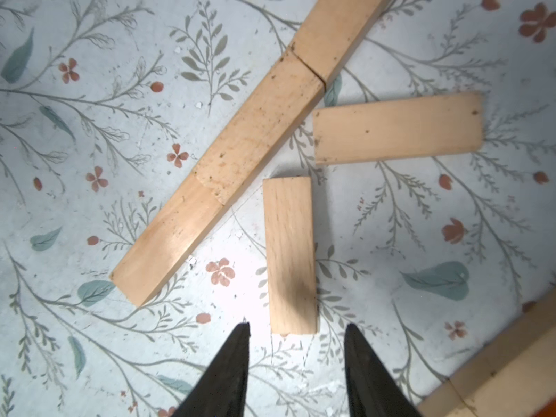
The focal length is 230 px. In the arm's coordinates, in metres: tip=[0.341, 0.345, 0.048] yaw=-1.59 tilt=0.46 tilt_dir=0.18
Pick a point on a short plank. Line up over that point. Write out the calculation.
Short plank: at (288, 253)
Going straight down, the gripper lands at: (304, 310)
Gap right in the picture ≈ -0.008 m
Gap up in the picture ≈ 0.027 m
Picture right, in the arm's axes = (cos(yaw), sin(yaw)) = (cos(-1.59), sin(-1.59)) = (-0.019, -1.000)
Picture up, in the arm's axes = (-sin(yaw), cos(yaw)) = (1.000, -0.019)
Move = gap right × picture right + gap up × picture up = -0.008 × (-0.019, -1.000) + 0.027 × (1.000, -0.019) = (0.027, 0.007) m
Goal = tip + move = (0.341, 0.345) + (0.027, 0.007) = (0.368, 0.352) m
Length of the move = √(0.027² + 0.007²) = 0.028 m
Lined up before the move (within 0.02 m)? 0.028 ≥ 0.02, so no
